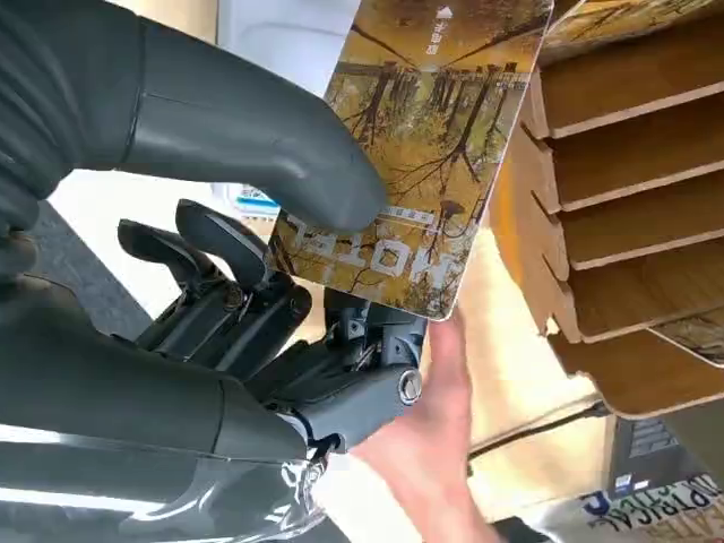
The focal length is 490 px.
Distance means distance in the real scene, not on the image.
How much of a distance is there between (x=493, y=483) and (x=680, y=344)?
395 mm

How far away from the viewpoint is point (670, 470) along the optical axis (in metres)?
0.53

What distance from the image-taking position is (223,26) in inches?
7.08

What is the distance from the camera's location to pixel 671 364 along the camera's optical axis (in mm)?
199

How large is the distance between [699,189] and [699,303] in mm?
49

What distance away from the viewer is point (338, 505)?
0.49 meters

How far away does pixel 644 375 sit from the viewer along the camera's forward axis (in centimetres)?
19.8

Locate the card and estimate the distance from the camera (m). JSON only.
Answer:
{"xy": [416, 148], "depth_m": 0.123}

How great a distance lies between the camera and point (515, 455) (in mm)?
479

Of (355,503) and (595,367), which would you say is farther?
(355,503)

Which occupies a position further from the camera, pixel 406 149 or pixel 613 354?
pixel 613 354

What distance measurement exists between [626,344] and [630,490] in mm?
455

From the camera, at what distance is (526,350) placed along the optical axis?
14.93 inches

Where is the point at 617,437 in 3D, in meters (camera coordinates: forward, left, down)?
(0.482, -0.258, 0.168)

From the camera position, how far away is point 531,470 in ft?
1.66

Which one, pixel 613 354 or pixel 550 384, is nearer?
pixel 613 354

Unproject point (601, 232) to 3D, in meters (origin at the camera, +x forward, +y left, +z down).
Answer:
(0.192, -0.096, -0.016)

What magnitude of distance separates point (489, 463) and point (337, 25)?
43.1 centimetres

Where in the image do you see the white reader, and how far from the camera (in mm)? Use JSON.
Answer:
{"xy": [281, 28], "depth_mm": 188}
